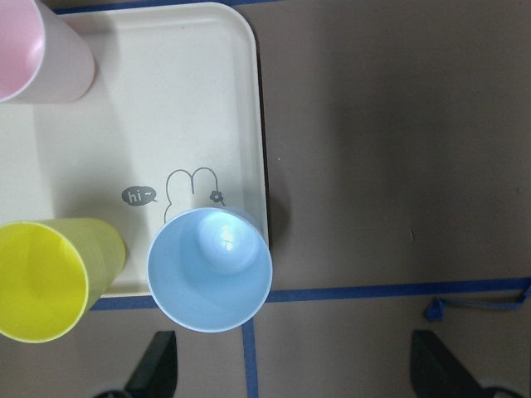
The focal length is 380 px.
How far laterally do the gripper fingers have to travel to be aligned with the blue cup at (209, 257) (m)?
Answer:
0.060 m left or so.
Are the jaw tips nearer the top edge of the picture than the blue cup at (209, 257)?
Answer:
No.
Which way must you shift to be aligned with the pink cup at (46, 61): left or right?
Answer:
Left, that's it.
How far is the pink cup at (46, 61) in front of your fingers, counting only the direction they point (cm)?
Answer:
About 8.3 cm.
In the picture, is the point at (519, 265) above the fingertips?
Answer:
Yes.
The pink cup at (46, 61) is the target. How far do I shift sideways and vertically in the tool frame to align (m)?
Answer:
It's 0.145 m left and 0.132 m up.
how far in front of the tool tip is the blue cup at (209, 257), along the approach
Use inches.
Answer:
5.9 in or so.
